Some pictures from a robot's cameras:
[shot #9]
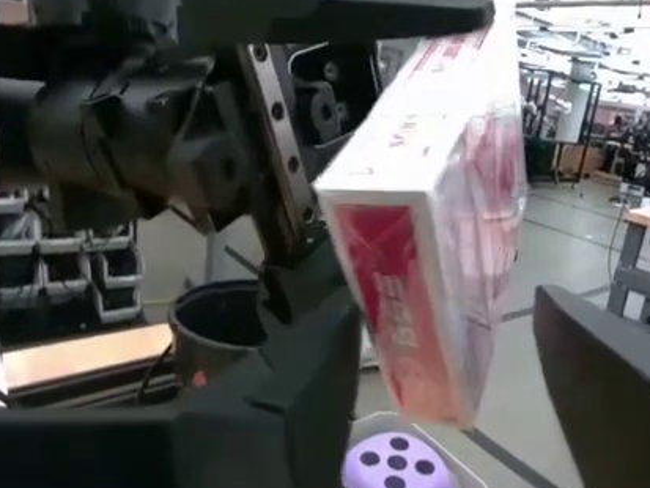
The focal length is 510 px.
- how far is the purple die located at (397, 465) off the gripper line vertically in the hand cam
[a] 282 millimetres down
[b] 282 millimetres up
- [a]
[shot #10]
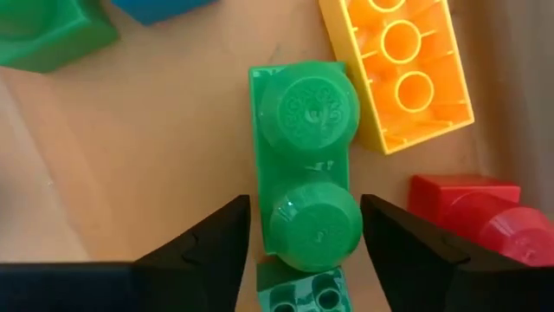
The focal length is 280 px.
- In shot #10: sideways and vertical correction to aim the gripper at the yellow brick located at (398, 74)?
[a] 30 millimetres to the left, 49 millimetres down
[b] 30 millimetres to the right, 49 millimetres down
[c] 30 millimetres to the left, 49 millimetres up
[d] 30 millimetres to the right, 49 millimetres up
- [d]
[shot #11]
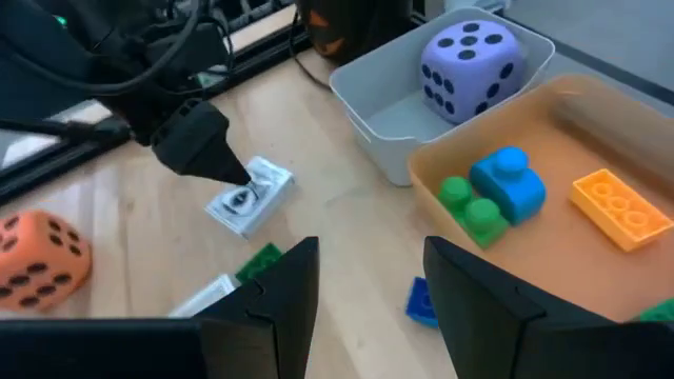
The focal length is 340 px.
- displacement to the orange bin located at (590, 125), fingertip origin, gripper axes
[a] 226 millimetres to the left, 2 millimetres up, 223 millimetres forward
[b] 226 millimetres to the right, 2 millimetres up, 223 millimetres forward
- [b]
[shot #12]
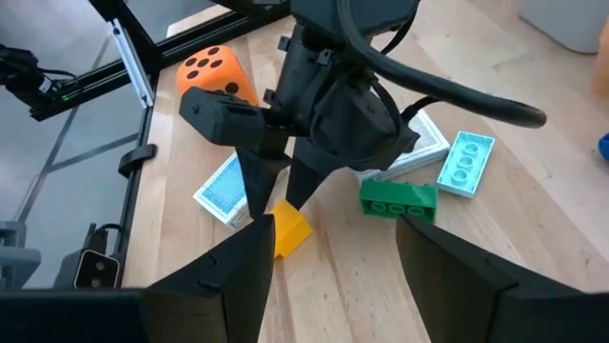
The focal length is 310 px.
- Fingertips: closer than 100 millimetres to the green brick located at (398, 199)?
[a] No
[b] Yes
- [a]
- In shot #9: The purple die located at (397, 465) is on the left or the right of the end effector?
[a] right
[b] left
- [b]
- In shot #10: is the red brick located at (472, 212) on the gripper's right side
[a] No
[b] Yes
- [b]
